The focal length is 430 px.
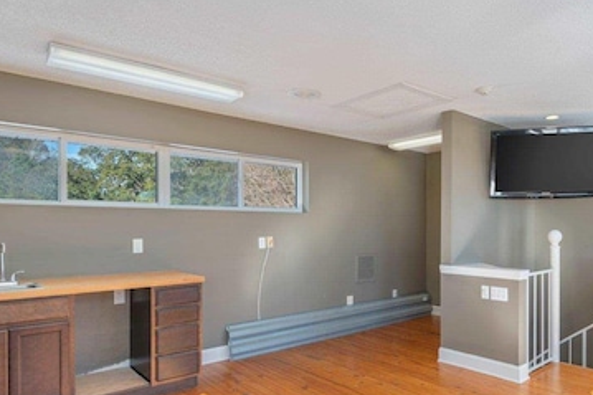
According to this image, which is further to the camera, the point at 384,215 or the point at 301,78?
the point at 384,215

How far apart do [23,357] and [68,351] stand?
0.25 meters

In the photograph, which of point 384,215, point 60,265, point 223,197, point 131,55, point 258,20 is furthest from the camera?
point 384,215

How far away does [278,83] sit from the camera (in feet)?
12.2

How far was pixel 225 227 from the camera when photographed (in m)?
4.80

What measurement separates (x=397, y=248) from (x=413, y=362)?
2.32 metres

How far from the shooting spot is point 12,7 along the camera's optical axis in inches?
109

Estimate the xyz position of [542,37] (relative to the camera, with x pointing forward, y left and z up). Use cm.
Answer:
(248, -151, 98)

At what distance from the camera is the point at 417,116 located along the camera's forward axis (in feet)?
14.7

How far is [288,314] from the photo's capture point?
16.7ft

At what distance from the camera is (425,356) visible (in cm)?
426

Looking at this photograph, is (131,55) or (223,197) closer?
(131,55)

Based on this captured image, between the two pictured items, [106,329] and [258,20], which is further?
[106,329]

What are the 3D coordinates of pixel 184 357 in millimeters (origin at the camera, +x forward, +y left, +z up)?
(3764, 909, -1376)

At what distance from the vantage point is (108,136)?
4.23 meters

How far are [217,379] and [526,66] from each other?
3683mm

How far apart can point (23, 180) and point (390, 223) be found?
13.7 ft

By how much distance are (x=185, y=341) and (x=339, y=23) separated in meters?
2.79

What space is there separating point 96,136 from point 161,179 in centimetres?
62

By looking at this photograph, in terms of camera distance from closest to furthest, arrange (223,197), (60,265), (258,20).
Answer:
(258,20), (60,265), (223,197)

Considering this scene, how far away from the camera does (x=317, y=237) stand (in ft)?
17.8

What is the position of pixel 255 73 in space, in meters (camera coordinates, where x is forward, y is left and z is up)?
(3.52, 0.27, 0.93)

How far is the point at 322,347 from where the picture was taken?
4.80 meters
